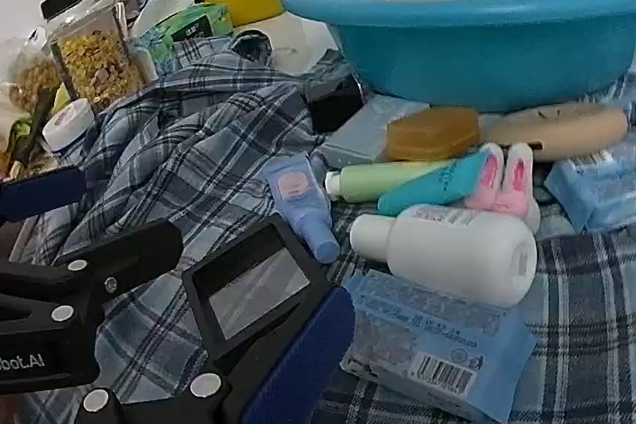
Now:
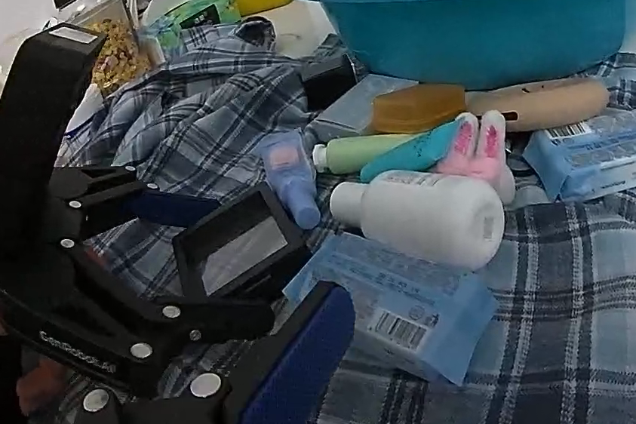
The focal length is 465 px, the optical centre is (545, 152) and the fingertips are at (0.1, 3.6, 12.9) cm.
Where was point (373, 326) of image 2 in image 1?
[414, 370]
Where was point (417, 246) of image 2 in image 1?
[452, 285]
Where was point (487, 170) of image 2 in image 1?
[516, 204]
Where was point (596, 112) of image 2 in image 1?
[617, 139]
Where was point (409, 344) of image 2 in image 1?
[454, 388]
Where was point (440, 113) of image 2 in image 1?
[456, 140]
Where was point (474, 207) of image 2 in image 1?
[510, 245]
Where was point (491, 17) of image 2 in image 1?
[505, 41]
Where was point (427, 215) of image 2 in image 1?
[462, 254]
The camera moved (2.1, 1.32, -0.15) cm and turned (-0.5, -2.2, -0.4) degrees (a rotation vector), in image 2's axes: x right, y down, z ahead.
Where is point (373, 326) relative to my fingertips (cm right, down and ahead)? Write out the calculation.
In image 1: (414, 370)
Lens distortion: too large to triangulate
Depth ≈ 15.0 cm
Right of the camera ≈ -6.2 cm
Down from the camera ≈ 6.2 cm
Offset = (right, down, depth) − fingertips = (-6.2, 6.2, 15.0) − (0.1, 3.6, 12.9) = (-6.3, 2.6, 2.1) cm
Between the fingers? no
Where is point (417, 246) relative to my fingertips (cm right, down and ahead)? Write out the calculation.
In image 1: (452, 285)
Lens distortion: small
With the camera's turn undone = (452, 285) rotated by (0.5, 2.2, 0.4) degrees = (470, 279)
Shift in x = 470 − 417 = 53 px
Pixels from centre = 470 − 545 = -75 px
Depth = (focal length × move right − pixels from centre × move ahead) / shift = (465 × 2.1 − (-75) × (-0.15)) / 53 = (976.5 − 11.25) / 53 = 965.25 / 53 = 18.2 cm
Right of the camera ≈ -5.2 cm
Down from the camera ≈ 3.8 cm
Offset = (right, down, depth) − fingertips = (-5.2, 3.8, 18.2) − (0.1, 3.6, 12.9) = (-5.3, 0.2, 5.3) cm
Between the fingers? no
